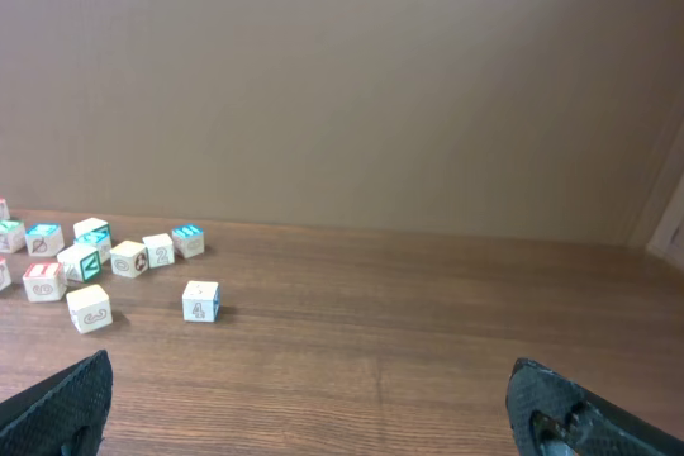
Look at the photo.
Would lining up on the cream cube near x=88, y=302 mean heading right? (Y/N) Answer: N
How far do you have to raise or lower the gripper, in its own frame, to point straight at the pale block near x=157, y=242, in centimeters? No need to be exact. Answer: down by 15
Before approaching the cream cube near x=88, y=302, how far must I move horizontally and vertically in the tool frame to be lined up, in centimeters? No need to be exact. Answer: left by 21, then down by 15
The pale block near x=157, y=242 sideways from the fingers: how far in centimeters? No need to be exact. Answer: left by 19
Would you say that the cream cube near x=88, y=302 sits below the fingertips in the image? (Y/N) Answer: N
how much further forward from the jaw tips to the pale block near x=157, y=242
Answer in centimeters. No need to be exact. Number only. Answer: 37
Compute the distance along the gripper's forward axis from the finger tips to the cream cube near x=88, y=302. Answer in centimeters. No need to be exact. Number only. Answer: 24
